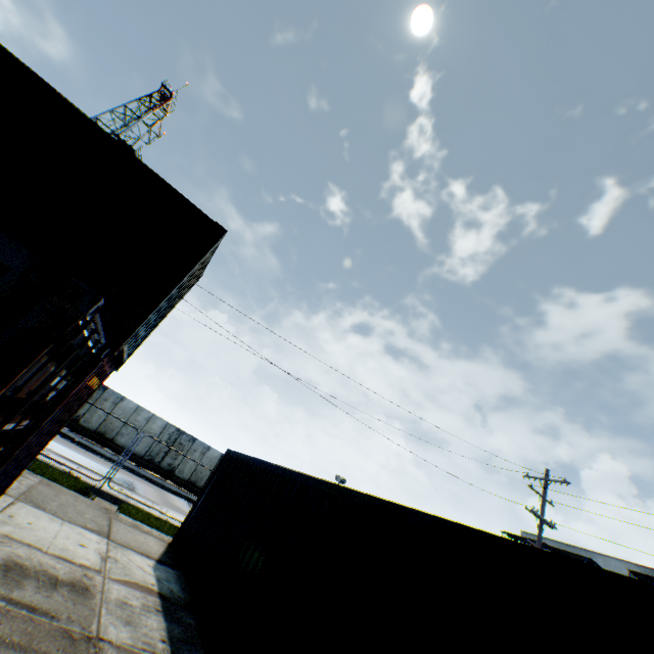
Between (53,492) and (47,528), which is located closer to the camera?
(47,528)

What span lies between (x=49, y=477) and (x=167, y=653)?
7.55 metres

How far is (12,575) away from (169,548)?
562 centimetres

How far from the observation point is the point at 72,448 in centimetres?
1742

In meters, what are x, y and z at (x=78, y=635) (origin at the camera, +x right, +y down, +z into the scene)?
(-3.07, 3.80, 4.04)

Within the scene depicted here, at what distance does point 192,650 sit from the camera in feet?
16.6

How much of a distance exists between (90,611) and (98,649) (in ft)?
2.71

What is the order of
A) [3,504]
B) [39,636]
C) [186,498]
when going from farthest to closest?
[186,498], [3,504], [39,636]

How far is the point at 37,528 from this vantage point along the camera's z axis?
20.0 feet

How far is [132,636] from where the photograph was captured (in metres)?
4.59

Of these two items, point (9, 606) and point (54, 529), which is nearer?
point (9, 606)

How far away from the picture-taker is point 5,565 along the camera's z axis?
180 inches

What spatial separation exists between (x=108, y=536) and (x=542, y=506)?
62.0 ft

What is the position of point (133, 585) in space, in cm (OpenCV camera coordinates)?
(-357, 476, 604)

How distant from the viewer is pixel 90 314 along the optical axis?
110 inches

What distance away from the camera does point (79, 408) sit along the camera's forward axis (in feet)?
21.3

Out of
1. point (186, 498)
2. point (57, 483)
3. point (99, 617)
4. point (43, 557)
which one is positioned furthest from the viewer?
point (186, 498)

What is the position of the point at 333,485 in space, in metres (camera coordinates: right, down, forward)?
(0.11, 2.75, 5.66)

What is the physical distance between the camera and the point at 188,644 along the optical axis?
5.15 meters

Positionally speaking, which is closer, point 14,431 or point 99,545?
point 14,431

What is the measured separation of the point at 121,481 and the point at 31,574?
13.2 metres

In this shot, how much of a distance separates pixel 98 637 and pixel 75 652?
0.52 metres

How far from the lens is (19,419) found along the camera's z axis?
358cm
